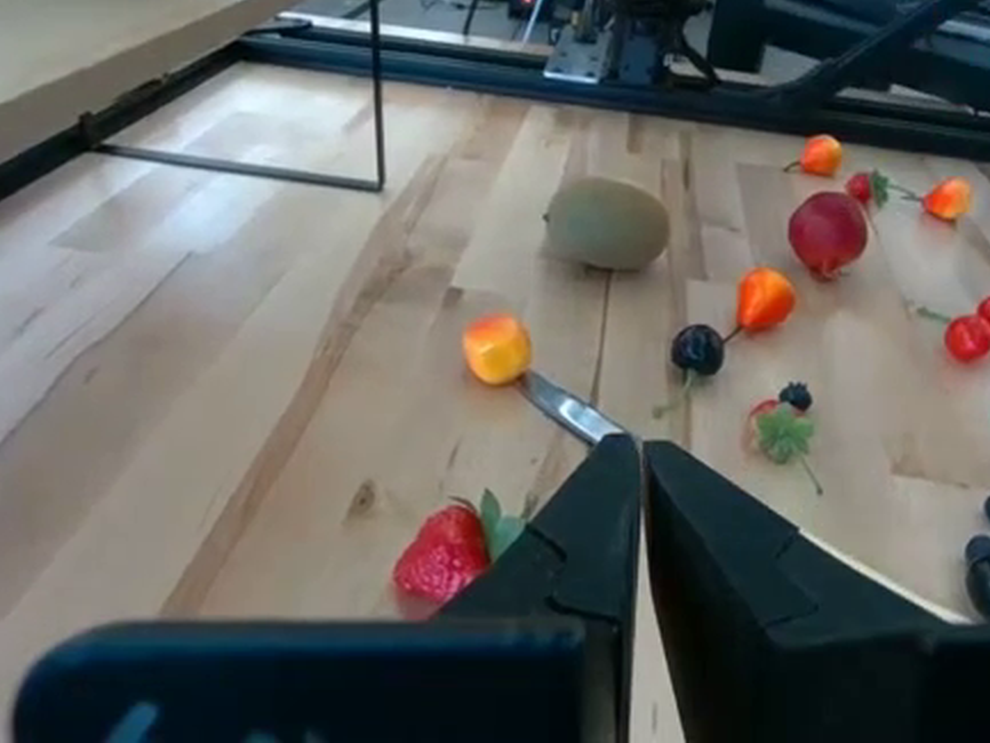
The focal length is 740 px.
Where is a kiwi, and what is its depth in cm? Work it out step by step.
Position in the image: (604, 216)
Edges: (549, 209), (666, 239)
Size in the image = √((666 − 549)² + (239 − 209)²) = 121 px
True size ≈ 7.0 cm
Depth = focal length × true size ÷ size in the image = 740 × 7.0 ÷ 121 = 42.8 cm
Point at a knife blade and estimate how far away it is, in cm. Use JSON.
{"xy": [563, 408], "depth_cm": 33.0}
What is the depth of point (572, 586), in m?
0.063
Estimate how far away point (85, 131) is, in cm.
49.9
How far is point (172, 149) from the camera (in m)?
0.509
